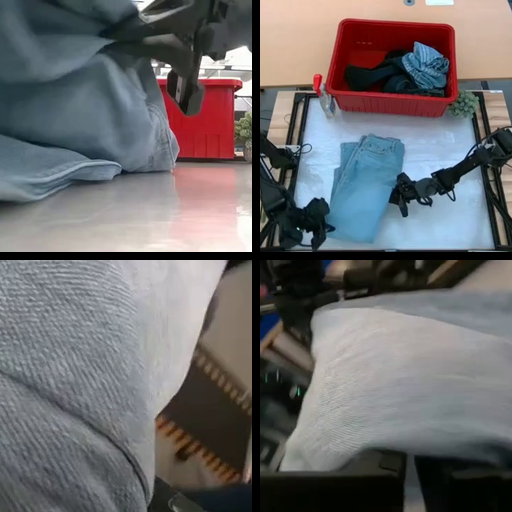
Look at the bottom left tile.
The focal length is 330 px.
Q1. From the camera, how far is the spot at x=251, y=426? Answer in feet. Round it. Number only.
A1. 7

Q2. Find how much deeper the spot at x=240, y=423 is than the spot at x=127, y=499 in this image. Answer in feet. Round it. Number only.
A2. 7

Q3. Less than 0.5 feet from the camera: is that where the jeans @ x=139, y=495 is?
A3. yes

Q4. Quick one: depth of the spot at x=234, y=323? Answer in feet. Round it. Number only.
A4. 7

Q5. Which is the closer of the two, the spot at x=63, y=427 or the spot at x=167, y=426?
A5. spot at x=63, y=427

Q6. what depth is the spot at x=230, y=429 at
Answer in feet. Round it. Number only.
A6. 7

